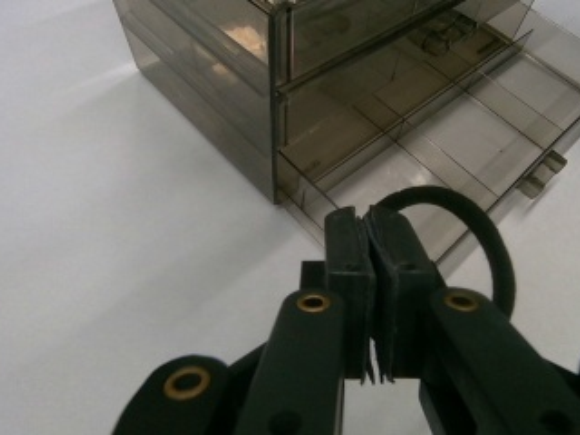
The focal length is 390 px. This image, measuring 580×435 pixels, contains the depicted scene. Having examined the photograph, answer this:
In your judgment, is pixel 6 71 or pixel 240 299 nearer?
pixel 240 299

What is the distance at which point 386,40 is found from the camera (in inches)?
6.73

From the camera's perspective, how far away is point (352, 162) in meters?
0.216

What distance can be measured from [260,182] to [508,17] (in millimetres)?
222

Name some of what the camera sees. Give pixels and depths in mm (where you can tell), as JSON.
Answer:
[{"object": "open drawer", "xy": [483, 127], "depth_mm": 235}, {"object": "ring", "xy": [484, 229]}]

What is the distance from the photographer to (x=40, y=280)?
0.588 feet

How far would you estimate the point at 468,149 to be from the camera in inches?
8.88

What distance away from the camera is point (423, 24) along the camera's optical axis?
180mm

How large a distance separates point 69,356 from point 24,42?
209 mm

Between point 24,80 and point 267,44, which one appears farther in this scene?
point 24,80

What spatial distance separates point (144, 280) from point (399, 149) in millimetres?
151

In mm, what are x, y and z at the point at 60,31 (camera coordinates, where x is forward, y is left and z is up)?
(269, 149, 122)

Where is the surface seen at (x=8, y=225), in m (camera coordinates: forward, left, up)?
(0.193, 0.131, -0.004)

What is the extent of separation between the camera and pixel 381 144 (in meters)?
0.224

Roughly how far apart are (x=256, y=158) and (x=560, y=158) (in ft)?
0.527

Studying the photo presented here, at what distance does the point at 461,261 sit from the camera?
0.188 meters

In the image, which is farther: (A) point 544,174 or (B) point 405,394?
(A) point 544,174

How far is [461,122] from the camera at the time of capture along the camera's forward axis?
0.237 m
